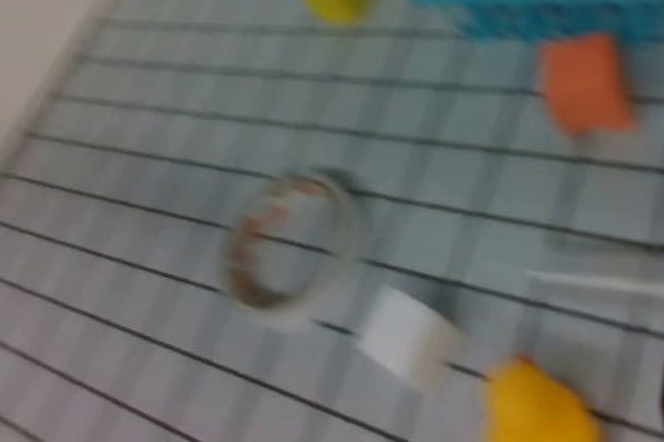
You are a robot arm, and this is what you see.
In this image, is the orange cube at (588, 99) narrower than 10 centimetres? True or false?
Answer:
True.
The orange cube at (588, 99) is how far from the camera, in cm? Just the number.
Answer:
39.3
